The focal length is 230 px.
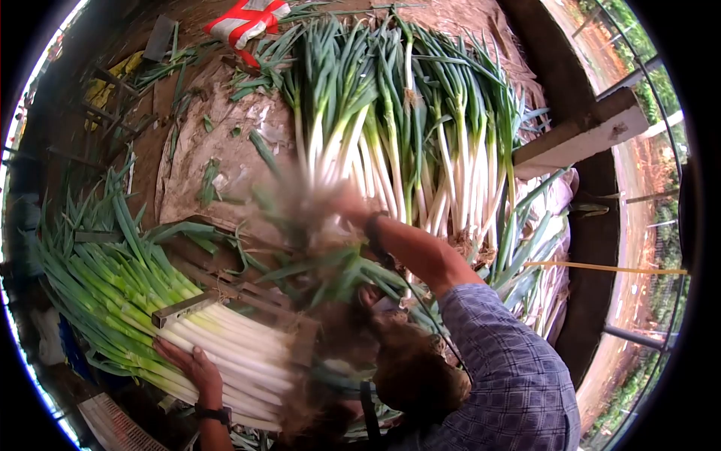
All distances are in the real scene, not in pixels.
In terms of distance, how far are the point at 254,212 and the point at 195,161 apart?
0.336 meters

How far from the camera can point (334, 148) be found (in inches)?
26.07

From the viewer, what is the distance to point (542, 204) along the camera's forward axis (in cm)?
60.1

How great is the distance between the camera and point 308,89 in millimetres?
701

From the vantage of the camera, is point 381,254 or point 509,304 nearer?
point 381,254

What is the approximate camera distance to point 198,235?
683mm

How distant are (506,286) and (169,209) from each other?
115.7 cm

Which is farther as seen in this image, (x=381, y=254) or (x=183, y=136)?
(x=183, y=136)

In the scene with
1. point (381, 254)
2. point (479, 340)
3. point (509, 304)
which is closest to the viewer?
point (479, 340)

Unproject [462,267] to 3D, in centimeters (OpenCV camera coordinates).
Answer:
(17.3, 7.5, 30.4)

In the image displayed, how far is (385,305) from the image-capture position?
62.3 centimetres

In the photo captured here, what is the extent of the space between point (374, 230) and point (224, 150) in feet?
2.113

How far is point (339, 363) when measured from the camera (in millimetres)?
672

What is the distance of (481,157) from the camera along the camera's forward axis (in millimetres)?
573

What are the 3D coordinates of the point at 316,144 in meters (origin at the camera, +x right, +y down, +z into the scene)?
(-0.086, -0.214, 0.661)

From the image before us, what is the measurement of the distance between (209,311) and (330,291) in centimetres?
35.6

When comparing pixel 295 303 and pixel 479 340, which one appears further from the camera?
pixel 295 303

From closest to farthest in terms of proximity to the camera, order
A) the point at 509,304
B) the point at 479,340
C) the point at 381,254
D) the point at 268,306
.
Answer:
the point at 479,340 → the point at 381,254 → the point at 268,306 → the point at 509,304

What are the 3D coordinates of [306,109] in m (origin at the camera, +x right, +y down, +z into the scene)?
(-0.131, -0.360, 0.710)

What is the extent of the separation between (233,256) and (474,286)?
72.0 cm

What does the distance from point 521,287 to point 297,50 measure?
1287 millimetres

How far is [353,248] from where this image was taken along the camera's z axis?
62.6cm

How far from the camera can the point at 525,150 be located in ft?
1.624
